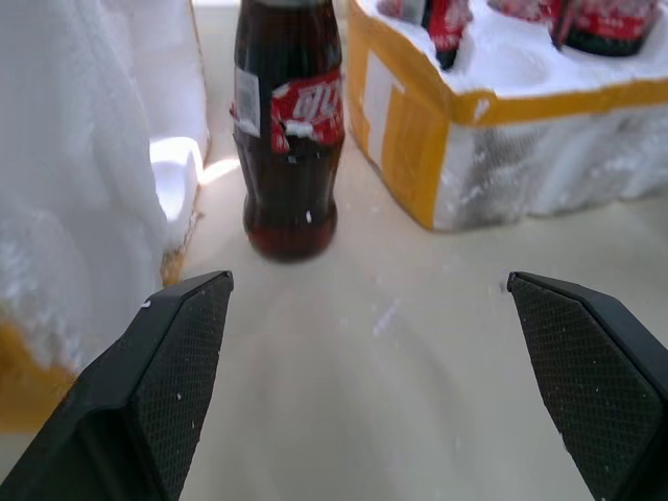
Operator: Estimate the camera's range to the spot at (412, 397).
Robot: Around 18.8 cm.
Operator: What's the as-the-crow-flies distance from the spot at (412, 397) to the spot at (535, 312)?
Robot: Close to 11.1 cm.
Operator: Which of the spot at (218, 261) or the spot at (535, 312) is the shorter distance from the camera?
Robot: The spot at (535, 312), by the look of it.
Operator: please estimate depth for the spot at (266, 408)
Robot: About 18.0 cm.
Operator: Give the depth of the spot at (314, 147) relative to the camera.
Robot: About 19.6 cm from the camera.
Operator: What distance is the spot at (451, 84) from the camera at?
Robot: It's roughly 20.3 cm from the lens.
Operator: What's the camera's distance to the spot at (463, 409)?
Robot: The camera is 18.4 cm from the spot at (463, 409).
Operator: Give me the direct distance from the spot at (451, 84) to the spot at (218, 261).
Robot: Around 15.9 cm.
